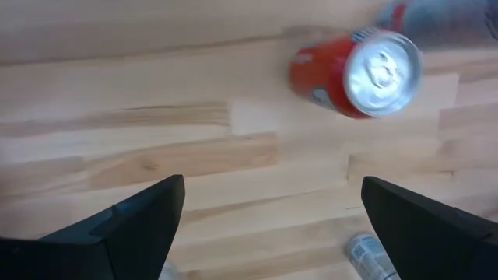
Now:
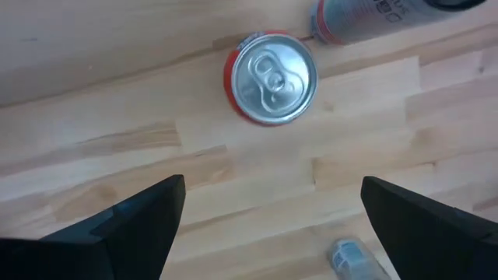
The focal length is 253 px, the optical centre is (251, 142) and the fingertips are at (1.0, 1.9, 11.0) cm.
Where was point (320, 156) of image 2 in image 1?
[356, 154]
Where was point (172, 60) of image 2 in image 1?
[238, 40]
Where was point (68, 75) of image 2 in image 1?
[125, 39]
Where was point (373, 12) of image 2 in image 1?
[479, 27]
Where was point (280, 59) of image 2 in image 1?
[392, 59]
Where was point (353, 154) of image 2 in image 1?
[385, 155]
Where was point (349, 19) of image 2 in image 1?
[440, 29]
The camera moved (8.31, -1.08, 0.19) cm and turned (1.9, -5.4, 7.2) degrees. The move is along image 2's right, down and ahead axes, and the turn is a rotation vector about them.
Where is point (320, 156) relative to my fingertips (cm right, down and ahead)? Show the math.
Match in image 1: (356, 154)
Lens distortion: small
Corrected for the turn = (356, 154) rotated by (-1.9, 5.4, -7.2) degrees = (387, 148)
Shift in x = 387 − 320 = 67 px
Pixels from centre = 387 − 251 = 136 px
Depth = (focal length × move right − pixels from centre × move ahead) / shift = (253 × 8.31 − 136 × 0.19) / 67 = (2102.43 − 25.84) / 67 = 2076.59 / 67 = 31.0 cm
Right of the camera = (x − centre x) × depth / focal length = (320 − 251) × 31.0 / 253 = 8.5 cm
Down from the camera = (y − centre y) × depth / focal length = (156 − 142) × 31.0 / 253 = 1.7 cm
From the fingertips = (right, down, depth) − fingertips = (8.5, 1.7, 31.0) − (1.0, 1.9, 11.0) = (7.5, -0.2, 20.0) cm
Between the fingers? no
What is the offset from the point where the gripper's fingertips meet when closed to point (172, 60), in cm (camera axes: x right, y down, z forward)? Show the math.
Match in image 1: (238, 40)
Lens distortion: small
Corrected for the turn = (238, 40) rotated by (-1.9, 5.4, -7.2) degrees = (250, 51)
Shift in x = 250 − 172 = 78 px
Pixels from centre = 250 − 251 = -1 px
Depth = (focal length × move right − pixels from centre × move ahead) / shift = (253 × 8.31 − (-1) × 0.19) / 78 = (2102.43 − (-0.19)) / 78 = 2102.62 / 78 = 27.0 cm
Right of the camera = (x − centre x) × depth / focal length = (172 − 251) × 27.0 / 253 = -8.4 cm
Down from the camera = (y − centre y) × depth / focal length = (60 − 142) × 27.0 / 253 = -8.8 cm
From the fingertips = (right, down, depth) − fingertips = (-8.4, -8.8, 27.0) − (1.0, 1.9, 11.0) = (-9.4, -10.7, 16.0) cm
Between the fingers? no
